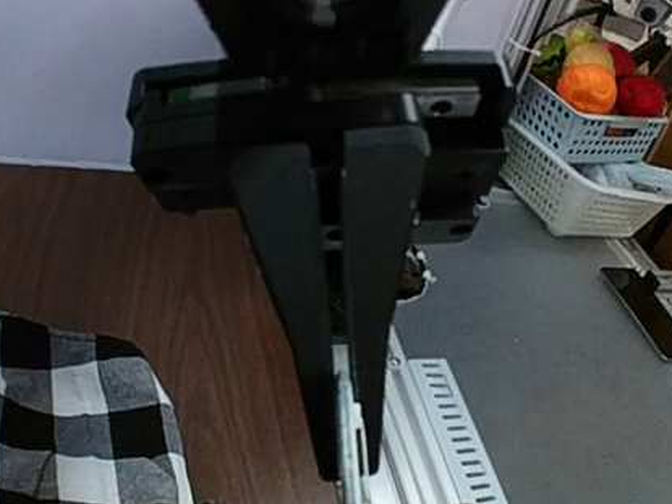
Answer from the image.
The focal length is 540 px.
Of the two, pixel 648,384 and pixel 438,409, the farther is pixel 648,384.
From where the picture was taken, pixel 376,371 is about 0.120 meters away.
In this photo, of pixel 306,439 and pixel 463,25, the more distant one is pixel 463,25.
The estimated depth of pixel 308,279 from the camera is 0.119 meters.
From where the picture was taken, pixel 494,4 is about 0.610 meters away.
